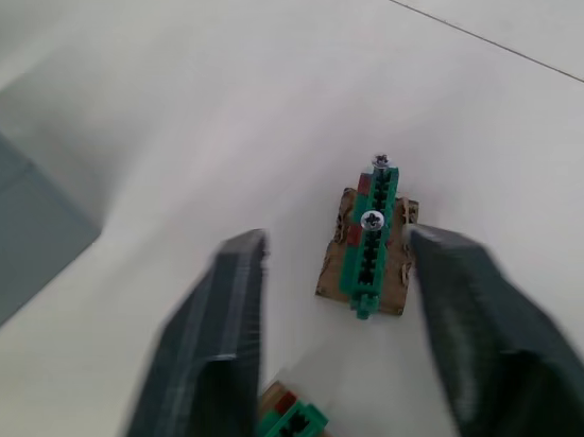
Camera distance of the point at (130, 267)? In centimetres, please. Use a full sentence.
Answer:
The camera sees the point at (130, 267) at a depth of 14.7 cm.
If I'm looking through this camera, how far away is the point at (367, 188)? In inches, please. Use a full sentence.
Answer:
From where the picture was taken, the point at (367, 188) is about 5.4 in away.
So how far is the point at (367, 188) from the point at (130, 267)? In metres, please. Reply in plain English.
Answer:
Straight-line distance, the point at (367, 188) to the point at (130, 267): 0.088 m.
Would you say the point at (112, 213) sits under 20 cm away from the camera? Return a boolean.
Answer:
True
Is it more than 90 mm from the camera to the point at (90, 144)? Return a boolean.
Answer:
True
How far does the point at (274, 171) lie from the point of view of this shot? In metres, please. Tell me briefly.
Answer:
The point at (274, 171) is at a depth of 0.160 m.
